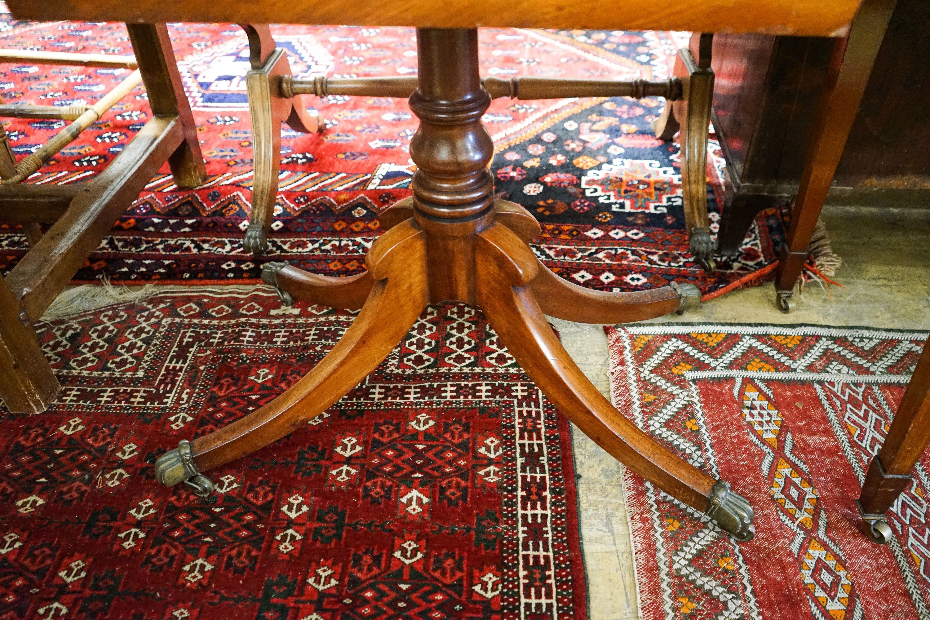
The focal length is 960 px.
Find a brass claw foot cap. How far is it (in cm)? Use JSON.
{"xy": [182, 469], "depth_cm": 127.4}
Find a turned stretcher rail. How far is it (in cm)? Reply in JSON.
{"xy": [490, 84], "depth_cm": 180.3}
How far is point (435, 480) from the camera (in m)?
1.31
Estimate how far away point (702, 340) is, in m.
1.52
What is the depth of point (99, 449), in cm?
136.5
